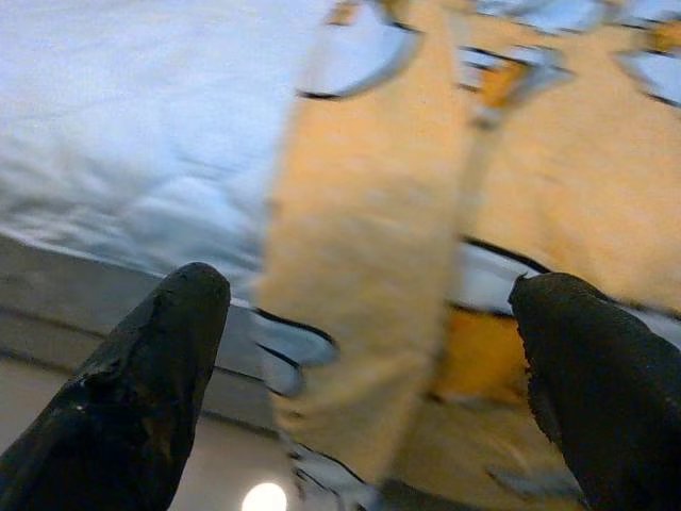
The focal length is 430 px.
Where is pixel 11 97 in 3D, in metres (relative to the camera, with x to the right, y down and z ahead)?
(-0.324, -0.152, 0.421)

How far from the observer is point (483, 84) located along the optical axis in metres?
0.367

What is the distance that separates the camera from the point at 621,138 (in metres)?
0.338

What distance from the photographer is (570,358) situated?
0.256ft

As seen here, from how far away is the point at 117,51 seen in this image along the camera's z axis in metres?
0.462

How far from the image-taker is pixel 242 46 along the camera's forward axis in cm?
45.8

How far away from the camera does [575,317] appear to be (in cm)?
8.0

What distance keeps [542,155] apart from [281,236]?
0.211 m

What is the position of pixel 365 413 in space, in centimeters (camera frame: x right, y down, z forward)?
(2.3, 14.4, 37.9)

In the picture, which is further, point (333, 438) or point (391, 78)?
point (333, 438)

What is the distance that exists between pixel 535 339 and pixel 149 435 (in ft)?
0.250

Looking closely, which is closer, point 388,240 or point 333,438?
point 388,240

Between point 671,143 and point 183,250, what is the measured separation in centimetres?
41.2

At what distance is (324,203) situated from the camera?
1.031ft

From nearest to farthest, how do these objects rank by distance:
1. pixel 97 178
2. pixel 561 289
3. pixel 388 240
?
pixel 561 289
pixel 388 240
pixel 97 178

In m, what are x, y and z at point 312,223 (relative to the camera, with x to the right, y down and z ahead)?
(-0.020, -0.021, 0.315)

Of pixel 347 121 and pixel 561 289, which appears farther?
pixel 347 121

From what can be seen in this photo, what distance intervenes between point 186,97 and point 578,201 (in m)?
0.353

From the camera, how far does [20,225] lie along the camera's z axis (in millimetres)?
404

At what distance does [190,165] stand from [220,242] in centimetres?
7.2

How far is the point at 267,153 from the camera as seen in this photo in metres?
0.365

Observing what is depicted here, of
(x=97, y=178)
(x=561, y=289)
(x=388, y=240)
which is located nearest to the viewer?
(x=561, y=289)

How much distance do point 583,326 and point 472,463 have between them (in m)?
0.444
